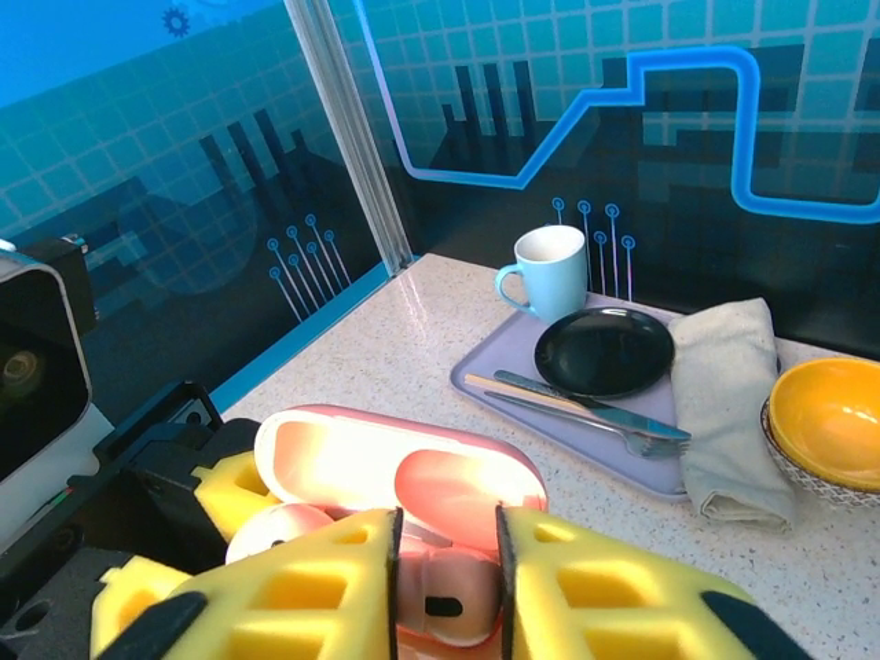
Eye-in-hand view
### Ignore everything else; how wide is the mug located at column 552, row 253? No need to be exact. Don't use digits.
ninety-eight millimetres

